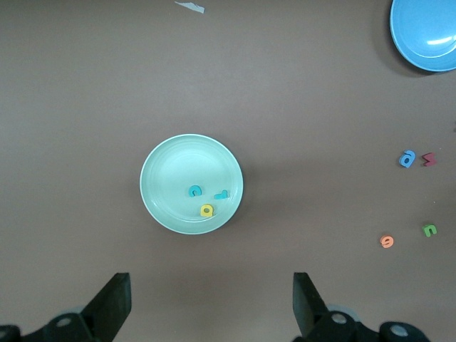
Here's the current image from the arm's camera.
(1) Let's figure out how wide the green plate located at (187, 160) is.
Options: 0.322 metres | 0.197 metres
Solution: 0.197 metres
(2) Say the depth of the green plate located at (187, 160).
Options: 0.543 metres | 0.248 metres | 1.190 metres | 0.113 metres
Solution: 0.543 metres
